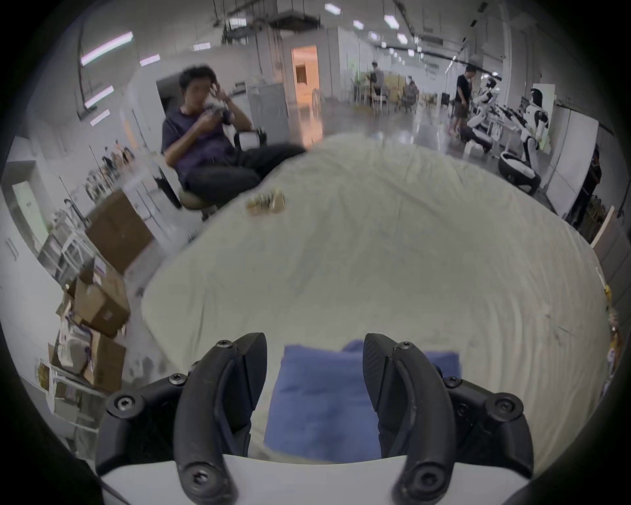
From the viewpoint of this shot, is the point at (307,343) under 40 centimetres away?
yes
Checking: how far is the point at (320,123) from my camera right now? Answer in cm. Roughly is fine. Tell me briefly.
It's about 322 centimetres away.
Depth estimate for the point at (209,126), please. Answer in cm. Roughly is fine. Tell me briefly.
65 centimetres from the camera.
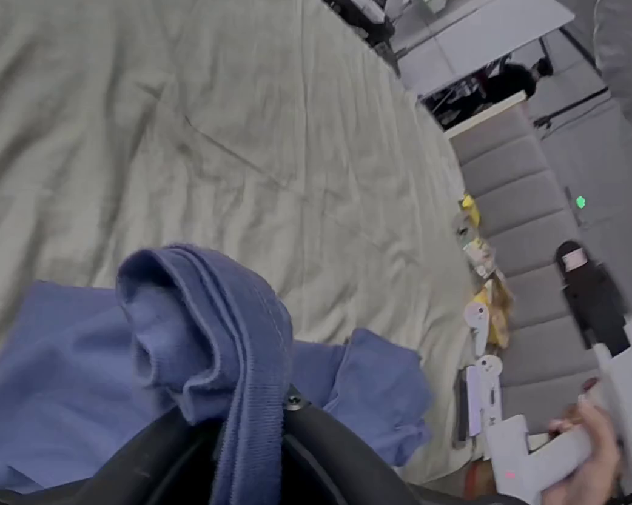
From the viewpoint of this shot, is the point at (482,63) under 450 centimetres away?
yes
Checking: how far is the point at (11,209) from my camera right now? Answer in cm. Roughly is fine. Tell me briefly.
It's about 15 centimetres away.
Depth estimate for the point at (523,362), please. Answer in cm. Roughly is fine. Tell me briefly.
86 centimetres from the camera.
